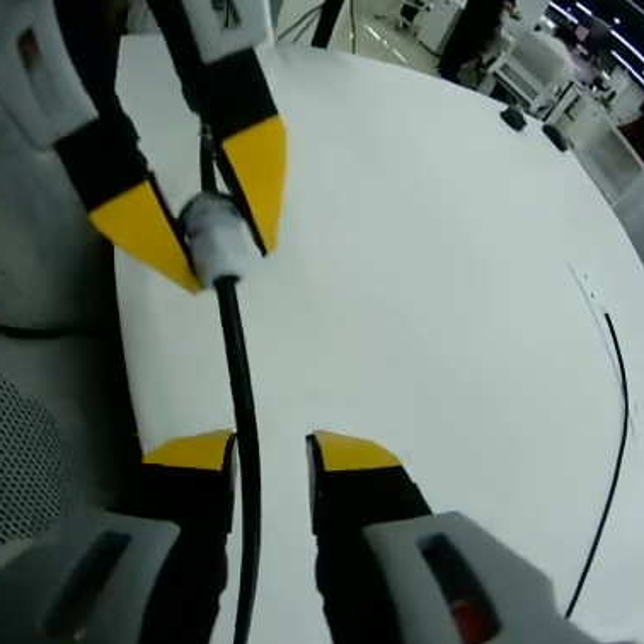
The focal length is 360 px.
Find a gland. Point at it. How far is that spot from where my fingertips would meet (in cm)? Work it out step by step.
Where the fingertips would meet: at (289, 441), depth ≈ 12.5 cm
Gland: at (213, 237), depth ≈ 11.4 cm
Forward = object depth - fingertip depth = 11.4 - 12.5 = -1.1 cm
Right of the fingertips ≈ -2.5 cm
Down from the fingertips ≈ -7.4 cm
Distance = √(forward² + right² + down²) = √((-1.1)² + (-2.5)² + (-7.4)²) = 7.9 cm
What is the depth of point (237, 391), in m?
0.107
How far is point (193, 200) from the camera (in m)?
0.120
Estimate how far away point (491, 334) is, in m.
0.286
